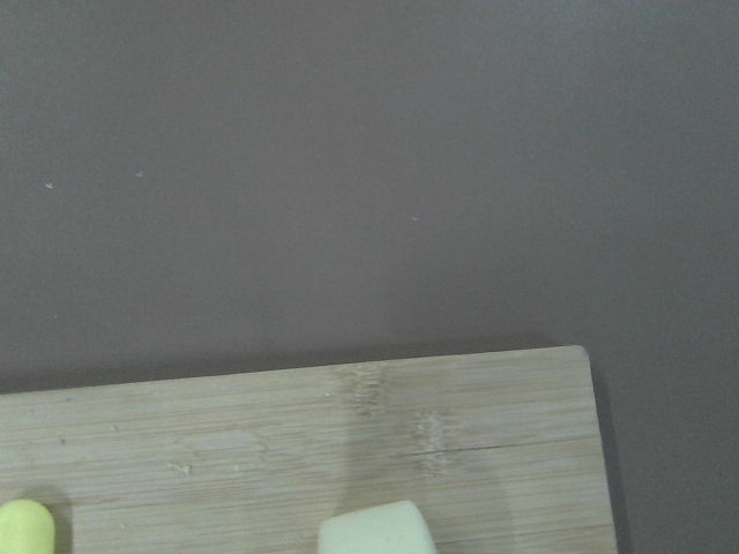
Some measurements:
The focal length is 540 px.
depth to the spot at (x=565, y=53): 10 in.
Distance (the spot at (x=717, y=493), the spot at (x=462, y=534)): 4 in.
farther object (the spot at (x=262, y=233) | the spot at (x=103, y=405)): The spot at (x=262, y=233).
